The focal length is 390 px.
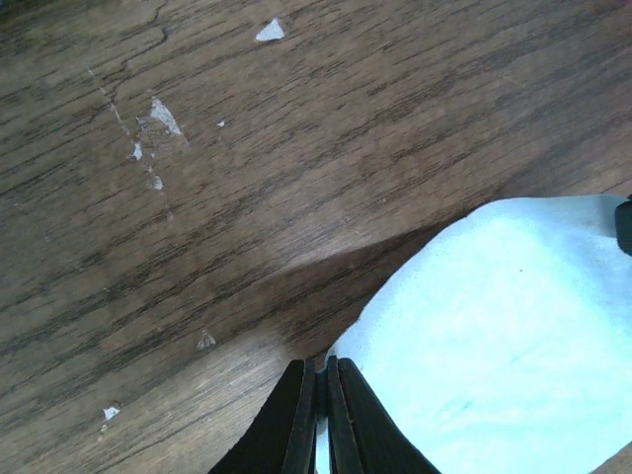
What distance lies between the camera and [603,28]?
0.13 m

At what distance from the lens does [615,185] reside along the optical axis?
14.5 cm

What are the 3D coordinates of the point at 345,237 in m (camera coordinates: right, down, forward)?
(0.008, -0.001, 0.120)

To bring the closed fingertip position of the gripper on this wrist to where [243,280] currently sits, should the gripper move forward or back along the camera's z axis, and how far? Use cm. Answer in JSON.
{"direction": "forward", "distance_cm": 1.9}

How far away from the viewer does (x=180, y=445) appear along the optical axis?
11.8 centimetres

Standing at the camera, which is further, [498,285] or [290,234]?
[498,285]

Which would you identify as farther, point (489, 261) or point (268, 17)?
point (489, 261)

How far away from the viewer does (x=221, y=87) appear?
10.4 cm

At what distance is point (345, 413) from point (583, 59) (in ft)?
0.47

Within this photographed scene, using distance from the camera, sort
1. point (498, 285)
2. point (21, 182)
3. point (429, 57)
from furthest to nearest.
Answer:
point (498, 285)
point (429, 57)
point (21, 182)

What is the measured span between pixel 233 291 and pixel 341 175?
0.155ft

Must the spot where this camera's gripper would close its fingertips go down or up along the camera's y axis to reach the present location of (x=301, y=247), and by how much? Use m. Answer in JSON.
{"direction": "up", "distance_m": 0.033}

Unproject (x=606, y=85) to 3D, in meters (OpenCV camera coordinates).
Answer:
(0.102, -0.055, 0.136)

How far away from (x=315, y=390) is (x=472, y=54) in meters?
0.11

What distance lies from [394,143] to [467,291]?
58 mm

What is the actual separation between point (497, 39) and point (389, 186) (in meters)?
0.06

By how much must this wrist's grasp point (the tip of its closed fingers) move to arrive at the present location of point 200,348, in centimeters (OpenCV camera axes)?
(-3.6, -0.3, 2.0)

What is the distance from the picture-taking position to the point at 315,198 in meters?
0.12

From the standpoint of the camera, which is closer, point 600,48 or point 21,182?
point 21,182

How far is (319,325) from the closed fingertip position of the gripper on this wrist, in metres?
0.03

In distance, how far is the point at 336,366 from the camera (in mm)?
85

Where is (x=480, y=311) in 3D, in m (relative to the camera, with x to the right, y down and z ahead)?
(0.057, 0.025, 0.138)

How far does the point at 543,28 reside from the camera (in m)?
0.12

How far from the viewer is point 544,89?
12.9 centimetres

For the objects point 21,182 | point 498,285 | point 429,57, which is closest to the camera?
point 21,182

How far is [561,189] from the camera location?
13.9 centimetres

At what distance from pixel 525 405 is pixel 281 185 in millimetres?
130
